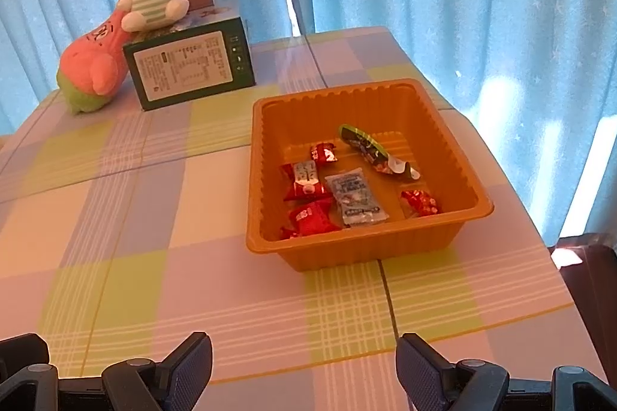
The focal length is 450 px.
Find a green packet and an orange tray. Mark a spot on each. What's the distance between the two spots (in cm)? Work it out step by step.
Green packet: pixel (357, 138), depth ≈ 53.1 cm
Orange tray: pixel (396, 113), depth ≈ 57.0 cm
Difference across the image ≈ 7.3 cm
Depth difference = 57.0 - 53.1 = 3.9 cm
Straight-line distance = sqrt(difference across the image^2 + depth difference^2) = sqrt(7.3^2 + 3.9^2) = 8.3 cm
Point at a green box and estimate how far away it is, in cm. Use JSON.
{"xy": [200, 56], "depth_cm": 69.1}
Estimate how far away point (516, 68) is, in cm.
93.7
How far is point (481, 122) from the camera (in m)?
1.057
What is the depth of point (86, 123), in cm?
75.6
